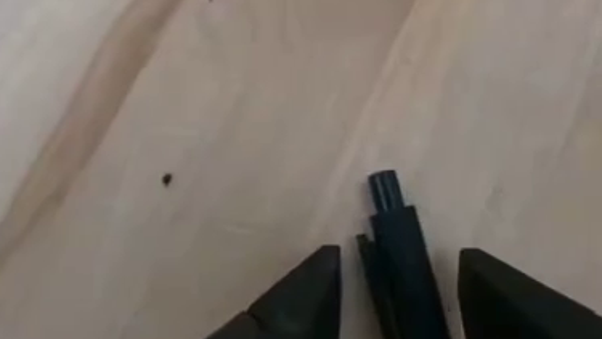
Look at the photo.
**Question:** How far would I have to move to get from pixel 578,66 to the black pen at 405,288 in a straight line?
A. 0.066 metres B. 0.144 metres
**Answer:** A.

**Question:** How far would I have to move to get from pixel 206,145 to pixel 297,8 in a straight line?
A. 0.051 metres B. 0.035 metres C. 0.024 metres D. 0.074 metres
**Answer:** B.

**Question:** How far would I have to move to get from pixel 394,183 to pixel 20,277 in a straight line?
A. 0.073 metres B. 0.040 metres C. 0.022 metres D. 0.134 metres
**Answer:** A.

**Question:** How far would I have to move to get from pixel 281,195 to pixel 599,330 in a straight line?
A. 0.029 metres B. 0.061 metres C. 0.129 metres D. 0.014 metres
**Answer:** B.

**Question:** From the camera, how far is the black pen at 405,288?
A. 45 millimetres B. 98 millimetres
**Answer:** B.

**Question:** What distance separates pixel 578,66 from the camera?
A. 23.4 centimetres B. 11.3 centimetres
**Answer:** B.

